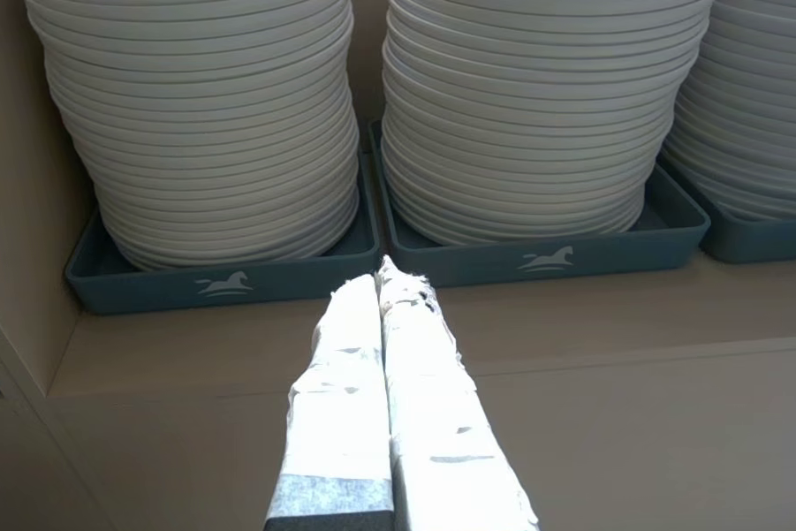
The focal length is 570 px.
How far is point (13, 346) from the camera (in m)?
0.373
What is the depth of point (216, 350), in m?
0.422
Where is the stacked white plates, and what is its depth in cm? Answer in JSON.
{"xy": [224, 133], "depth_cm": 37.8}
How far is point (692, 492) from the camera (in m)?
0.499
